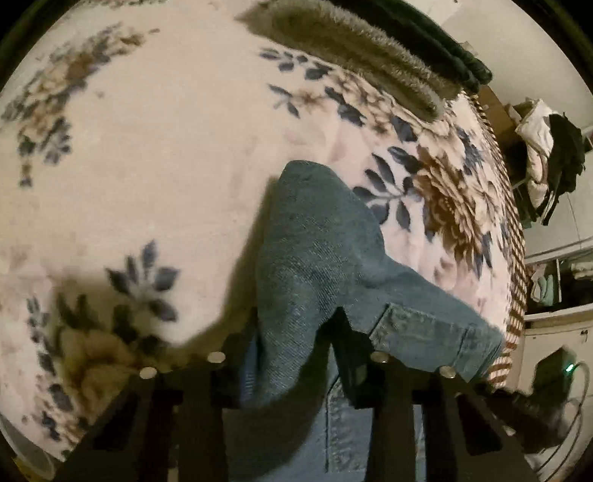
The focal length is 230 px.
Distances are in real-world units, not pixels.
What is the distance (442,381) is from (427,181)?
227mm

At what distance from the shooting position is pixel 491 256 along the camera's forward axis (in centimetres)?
25.4

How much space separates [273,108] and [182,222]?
0.112m

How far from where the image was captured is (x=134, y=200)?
12.3cm

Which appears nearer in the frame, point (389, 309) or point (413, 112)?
point (389, 309)

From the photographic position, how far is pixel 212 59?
15.2 centimetres

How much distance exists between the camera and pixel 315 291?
112mm

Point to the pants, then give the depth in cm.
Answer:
(324, 253), 11.8 cm

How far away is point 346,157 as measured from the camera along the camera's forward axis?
180 mm

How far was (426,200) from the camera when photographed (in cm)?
21.5

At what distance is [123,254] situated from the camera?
12.1cm

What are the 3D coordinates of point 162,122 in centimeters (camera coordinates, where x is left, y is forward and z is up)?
(9.5, 12.9, 8.5)

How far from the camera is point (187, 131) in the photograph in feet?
0.446

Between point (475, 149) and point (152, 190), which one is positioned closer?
point (152, 190)

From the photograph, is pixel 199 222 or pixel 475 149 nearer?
pixel 199 222

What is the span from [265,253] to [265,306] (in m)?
0.028

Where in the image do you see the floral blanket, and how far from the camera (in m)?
(161, 146), 0.129 m

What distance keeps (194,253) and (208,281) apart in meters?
0.020

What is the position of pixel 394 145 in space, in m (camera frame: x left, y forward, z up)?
(-0.103, 0.214, 0.102)
